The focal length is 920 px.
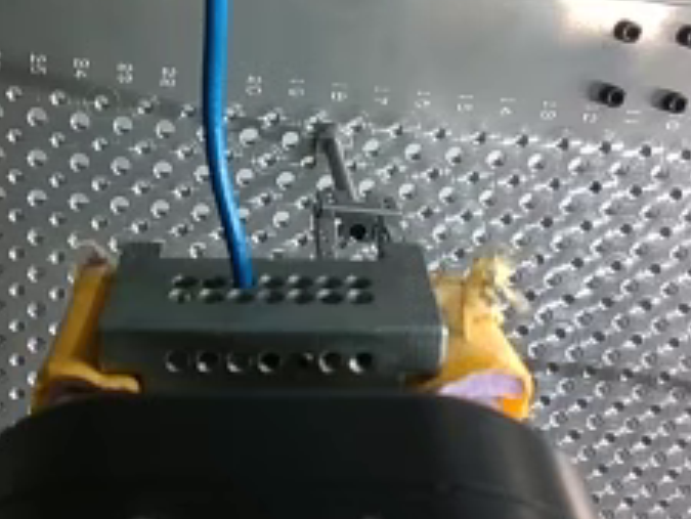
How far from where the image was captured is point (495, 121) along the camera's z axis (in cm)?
44.4

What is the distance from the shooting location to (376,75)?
1.409 feet

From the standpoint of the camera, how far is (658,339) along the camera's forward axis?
19.62 inches

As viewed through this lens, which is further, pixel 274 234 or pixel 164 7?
pixel 274 234

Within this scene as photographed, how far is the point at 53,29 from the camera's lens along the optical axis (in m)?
0.406

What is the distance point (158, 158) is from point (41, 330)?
4.40 inches

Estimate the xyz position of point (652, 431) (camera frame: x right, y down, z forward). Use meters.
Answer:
(0.166, 0.094, 0.521)

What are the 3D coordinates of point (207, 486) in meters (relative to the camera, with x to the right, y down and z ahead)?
(-0.012, 0.019, 0.078)

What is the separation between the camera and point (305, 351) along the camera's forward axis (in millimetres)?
116

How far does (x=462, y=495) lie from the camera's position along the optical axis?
3.11 inches

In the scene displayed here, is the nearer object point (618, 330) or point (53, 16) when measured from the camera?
point (53, 16)

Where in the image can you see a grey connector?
(271, 311)

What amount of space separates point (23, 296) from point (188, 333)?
370mm

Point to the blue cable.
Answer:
(219, 50)

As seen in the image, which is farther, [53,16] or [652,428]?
[652,428]

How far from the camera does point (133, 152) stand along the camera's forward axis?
43.2 cm

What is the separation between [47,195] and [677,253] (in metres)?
0.316

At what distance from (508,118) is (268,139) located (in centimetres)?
11.4

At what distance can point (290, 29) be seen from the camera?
41.8 centimetres
